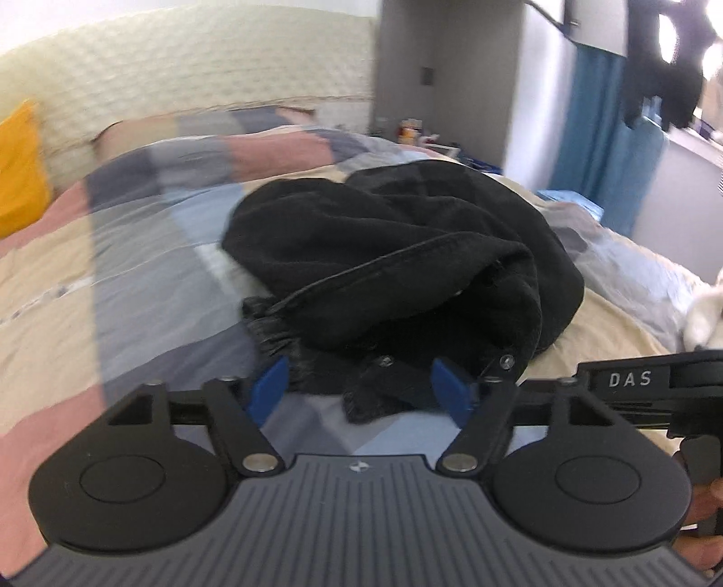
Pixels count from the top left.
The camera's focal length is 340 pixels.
The spot at pixel 326,98 and the spot at pixel 281,42: which one is nearer to the camera?
the spot at pixel 281,42
Is the spot at pixel 173,29 in front of the spot at pixel 314,70, as seen from the camera?
yes
Checking: how far is the spot at pixel 445,134 from my camera right now? Roughly is fine.
130 cm
Let me know the depth of the spot at pixel 226,426. Roughly is fine.
7 cm
Give the depth of the spot at pixel 288,546 relative to the camera. Roughly is fine.
4 cm
